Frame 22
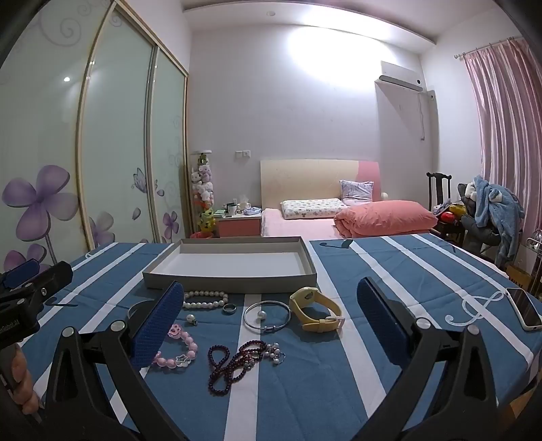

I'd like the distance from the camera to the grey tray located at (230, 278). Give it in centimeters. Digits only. 34
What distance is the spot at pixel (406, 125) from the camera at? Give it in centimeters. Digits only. 226
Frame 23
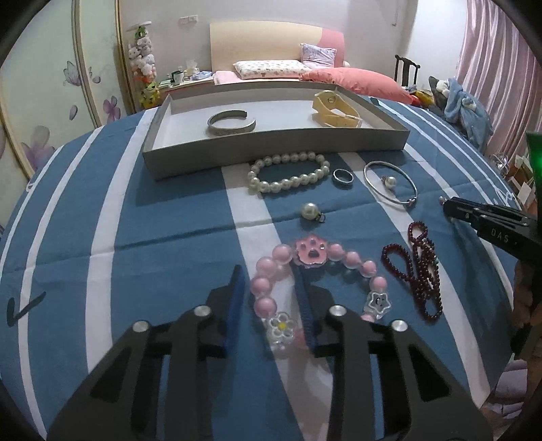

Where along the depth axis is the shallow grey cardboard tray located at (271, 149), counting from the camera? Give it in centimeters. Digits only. 20
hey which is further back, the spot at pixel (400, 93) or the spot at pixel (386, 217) spot at pixel (400, 93)
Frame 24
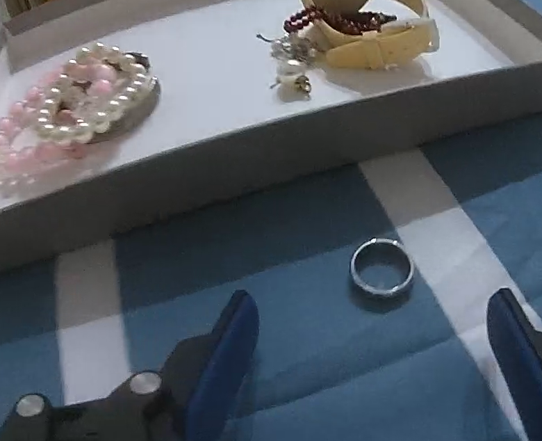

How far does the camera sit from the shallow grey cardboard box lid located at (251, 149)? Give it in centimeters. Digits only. 15
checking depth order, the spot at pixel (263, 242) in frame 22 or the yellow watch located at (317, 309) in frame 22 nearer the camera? yellow watch located at (317, 309) in frame 22
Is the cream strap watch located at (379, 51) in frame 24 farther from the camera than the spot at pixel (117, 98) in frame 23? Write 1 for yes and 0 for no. 0
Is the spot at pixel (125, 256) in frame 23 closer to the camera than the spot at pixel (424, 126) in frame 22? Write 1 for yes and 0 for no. 1
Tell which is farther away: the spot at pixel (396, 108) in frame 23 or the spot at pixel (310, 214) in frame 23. spot at pixel (396, 108) in frame 23
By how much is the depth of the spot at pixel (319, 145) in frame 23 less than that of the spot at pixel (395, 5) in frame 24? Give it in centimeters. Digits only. 4
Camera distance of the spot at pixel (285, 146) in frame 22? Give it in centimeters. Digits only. 233
